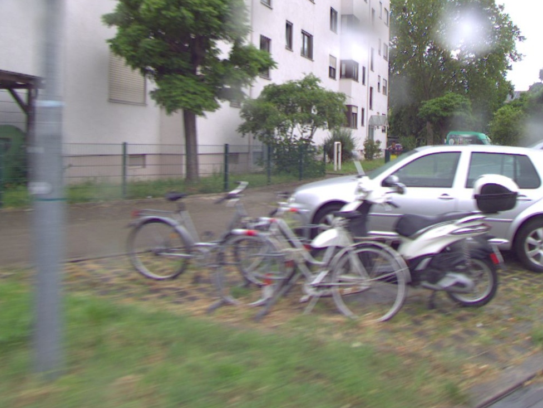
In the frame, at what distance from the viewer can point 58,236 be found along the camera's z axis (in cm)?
732

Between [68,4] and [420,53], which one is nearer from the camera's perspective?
[68,4]

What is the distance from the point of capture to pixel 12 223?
329 inches

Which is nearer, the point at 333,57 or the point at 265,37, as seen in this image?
the point at 265,37

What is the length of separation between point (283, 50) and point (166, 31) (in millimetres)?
11817

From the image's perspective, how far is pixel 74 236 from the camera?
7352 millimetres

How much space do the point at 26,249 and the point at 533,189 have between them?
236 inches

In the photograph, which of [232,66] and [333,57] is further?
[333,57]

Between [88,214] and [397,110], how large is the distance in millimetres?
65817

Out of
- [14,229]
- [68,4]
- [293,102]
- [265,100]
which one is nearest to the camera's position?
[68,4]

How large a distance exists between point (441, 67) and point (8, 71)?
196 feet

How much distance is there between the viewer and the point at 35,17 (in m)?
13.0

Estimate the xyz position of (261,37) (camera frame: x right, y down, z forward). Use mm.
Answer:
(-372, -6278, 21257)

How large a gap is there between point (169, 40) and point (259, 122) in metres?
6.11

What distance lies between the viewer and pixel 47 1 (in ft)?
9.93

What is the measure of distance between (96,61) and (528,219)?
1092 centimetres

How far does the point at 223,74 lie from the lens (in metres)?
11.9

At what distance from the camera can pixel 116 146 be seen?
577 inches

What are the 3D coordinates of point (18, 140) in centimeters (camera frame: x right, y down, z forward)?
(-538, -131, 1188)

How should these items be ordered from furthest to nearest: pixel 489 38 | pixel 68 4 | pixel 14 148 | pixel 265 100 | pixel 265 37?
pixel 489 38, pixel 265 37, pixel 265 100, pixel 14 148, pixel 68 4

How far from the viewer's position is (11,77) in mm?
11394

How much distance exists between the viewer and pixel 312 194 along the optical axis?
23.9 ft

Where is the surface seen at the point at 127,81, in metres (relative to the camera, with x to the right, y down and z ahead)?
(-3.93, -3.22, 14.97)
